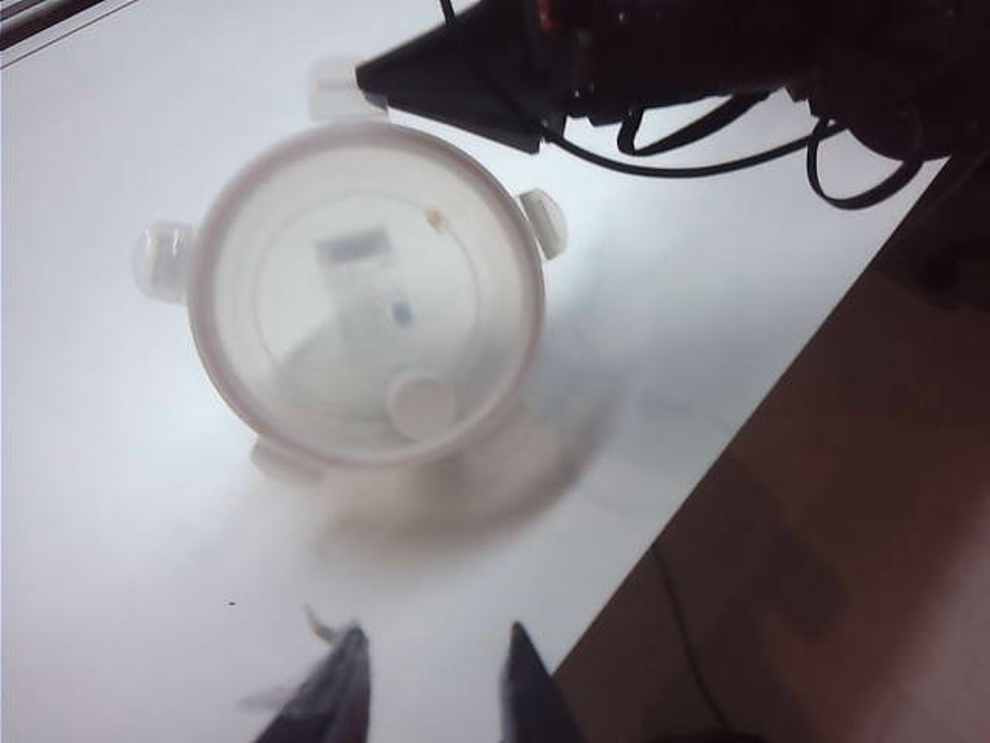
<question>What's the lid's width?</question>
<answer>5.9 inches</answer>
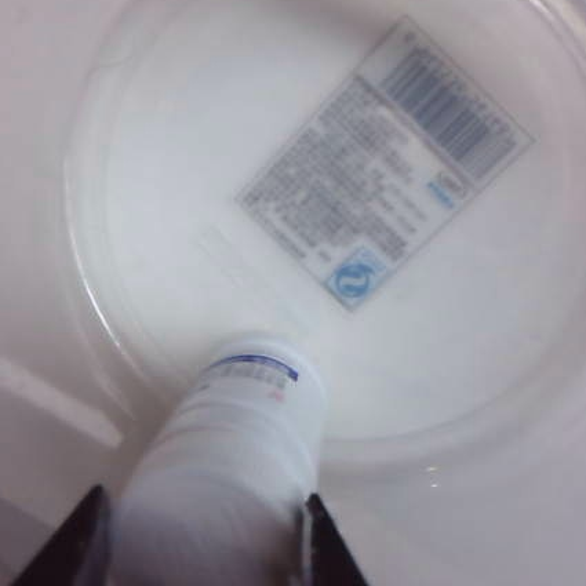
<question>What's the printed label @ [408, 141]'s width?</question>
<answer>1.6 inches</answer>
